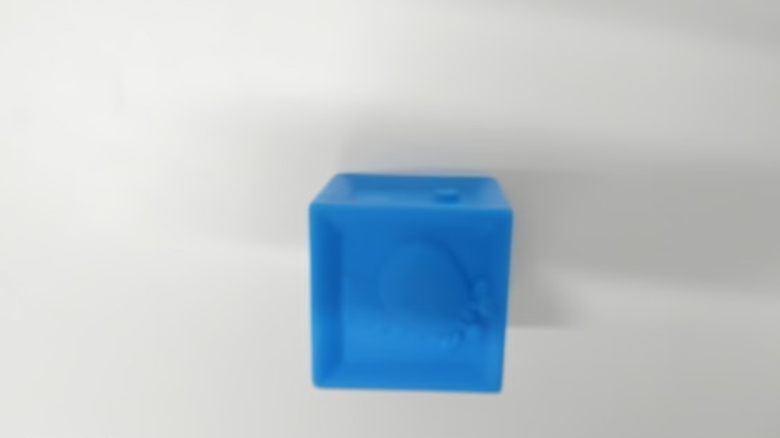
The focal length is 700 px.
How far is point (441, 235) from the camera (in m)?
0.188
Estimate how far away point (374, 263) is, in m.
0.190
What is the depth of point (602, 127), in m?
0.228
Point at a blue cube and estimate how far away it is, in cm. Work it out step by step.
Position in the image: (410, 252)
Edges: (311, 280), (507, 285)
Size in pixels = √((507 − 311)² + (285 − 280)²) = 196 px
Actual size ≈ 5.3 cm
Distance = focal length × actual size ÷ size in pixels = 700 × 5.3 ÷ 196 = 18.9 cm
